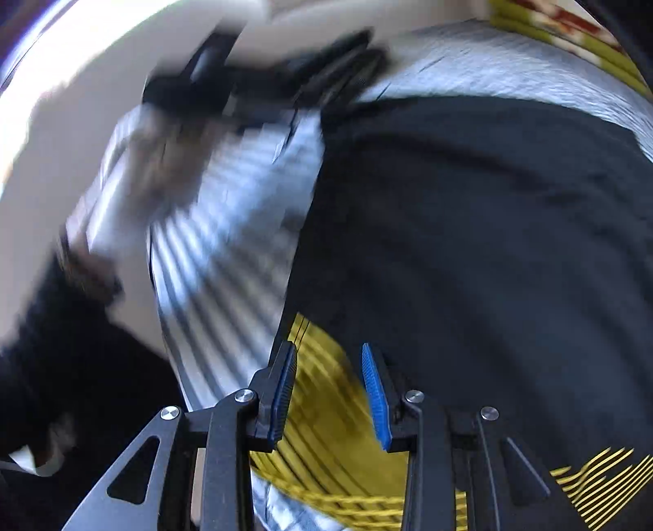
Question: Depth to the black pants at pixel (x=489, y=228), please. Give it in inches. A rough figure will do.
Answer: 6 inches

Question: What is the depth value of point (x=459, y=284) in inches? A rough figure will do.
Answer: 5 inches

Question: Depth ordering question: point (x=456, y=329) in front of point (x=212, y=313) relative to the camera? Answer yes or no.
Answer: Yes

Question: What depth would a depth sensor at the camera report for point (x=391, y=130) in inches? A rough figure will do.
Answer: 9 inches

